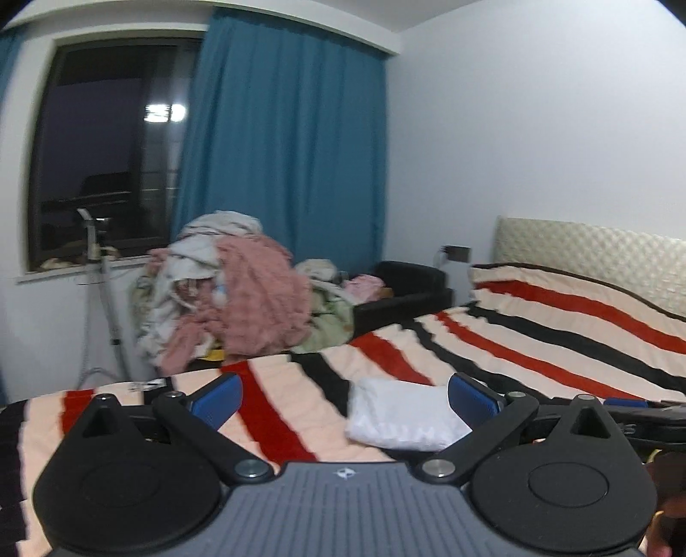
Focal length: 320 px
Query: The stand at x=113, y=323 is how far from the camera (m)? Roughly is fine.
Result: 1.3 m.
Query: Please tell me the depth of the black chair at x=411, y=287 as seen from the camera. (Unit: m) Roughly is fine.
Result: 2.1 m.
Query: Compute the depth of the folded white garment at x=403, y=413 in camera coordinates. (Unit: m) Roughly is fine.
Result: 0.7 m.
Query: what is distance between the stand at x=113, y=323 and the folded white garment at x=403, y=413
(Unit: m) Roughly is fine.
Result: 1.5 m.
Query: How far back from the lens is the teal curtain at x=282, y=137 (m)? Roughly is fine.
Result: 1.9 m.
